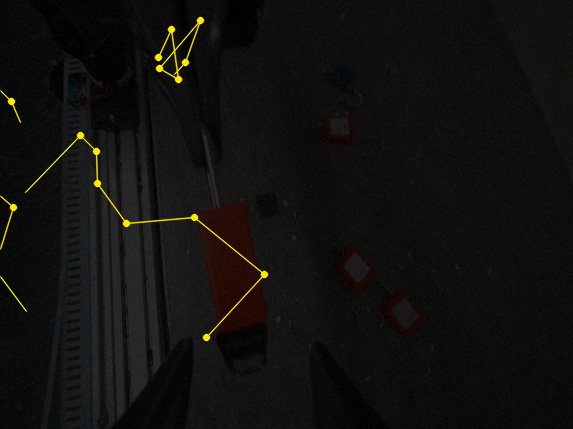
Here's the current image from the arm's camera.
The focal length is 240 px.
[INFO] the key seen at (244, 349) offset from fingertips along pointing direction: 6 millimetres
